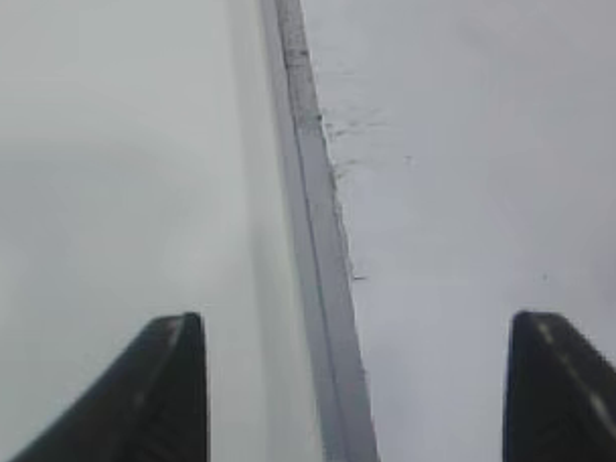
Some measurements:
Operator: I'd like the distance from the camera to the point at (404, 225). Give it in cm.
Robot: 37.9 centimetres.
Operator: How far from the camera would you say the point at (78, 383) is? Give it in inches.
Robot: 13.8 inches.
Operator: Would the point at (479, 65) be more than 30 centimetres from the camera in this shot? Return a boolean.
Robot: True
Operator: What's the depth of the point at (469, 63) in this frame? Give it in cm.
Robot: 42.6 centimetres.
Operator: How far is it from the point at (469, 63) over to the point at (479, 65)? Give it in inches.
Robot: 0.2 inches.
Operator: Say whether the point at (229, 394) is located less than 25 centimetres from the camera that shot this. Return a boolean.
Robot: False
